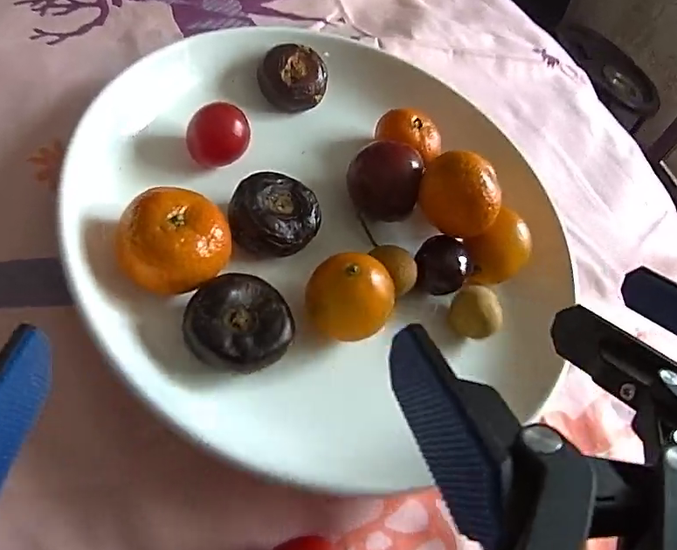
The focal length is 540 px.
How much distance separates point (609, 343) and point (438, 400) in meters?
0.088

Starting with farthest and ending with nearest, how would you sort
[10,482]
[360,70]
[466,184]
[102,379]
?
1. [360,70]
2. [466,184]
3. [102,379]
4. [10,482]

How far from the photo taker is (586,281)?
1.027 feet

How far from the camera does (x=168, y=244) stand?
19.0 cm

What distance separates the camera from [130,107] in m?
0.234

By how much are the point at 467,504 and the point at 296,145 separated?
0.233 meters

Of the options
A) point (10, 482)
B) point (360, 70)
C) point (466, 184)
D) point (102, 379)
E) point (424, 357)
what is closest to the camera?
point (424, 357)

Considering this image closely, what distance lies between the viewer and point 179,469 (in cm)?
18.8

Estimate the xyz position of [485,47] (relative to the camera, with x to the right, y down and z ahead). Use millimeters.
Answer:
(132, -183, 415)

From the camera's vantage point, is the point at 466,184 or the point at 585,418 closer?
the point at 466,184

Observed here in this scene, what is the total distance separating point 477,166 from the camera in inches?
9.37

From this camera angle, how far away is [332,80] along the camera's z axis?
1.012 ft

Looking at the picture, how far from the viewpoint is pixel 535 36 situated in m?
0.461

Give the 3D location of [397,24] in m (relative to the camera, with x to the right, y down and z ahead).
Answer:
(0.053, -0.192, 0.389)

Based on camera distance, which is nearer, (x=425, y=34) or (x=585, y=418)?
(x=585, y=418)

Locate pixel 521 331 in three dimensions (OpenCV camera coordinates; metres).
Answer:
(0.093, 0.031, 0.261)

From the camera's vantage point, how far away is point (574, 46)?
123.6 cm

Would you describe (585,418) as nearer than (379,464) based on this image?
No

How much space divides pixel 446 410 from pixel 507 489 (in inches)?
0.88

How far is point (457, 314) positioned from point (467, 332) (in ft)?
0.033

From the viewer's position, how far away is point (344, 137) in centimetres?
30.0

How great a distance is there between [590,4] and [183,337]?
1692 millimetres

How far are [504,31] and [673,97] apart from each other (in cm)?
120.3
